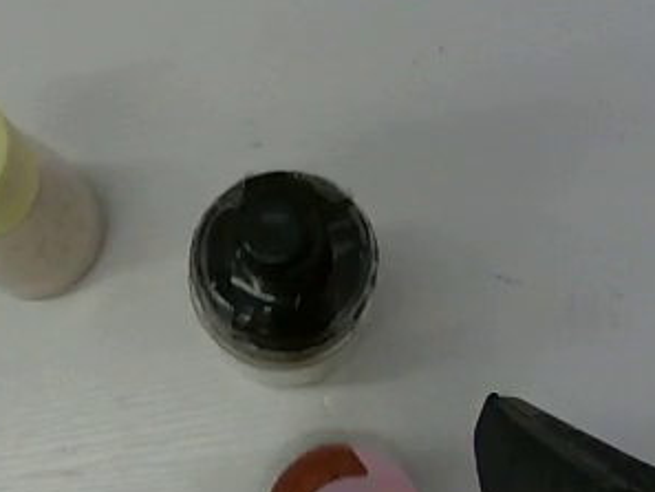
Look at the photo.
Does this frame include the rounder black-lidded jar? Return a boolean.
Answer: True
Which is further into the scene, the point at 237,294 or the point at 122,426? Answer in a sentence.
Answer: Of the point at 237,294 and the point at 122,426, the one with the larger depth is the point at 122,426.
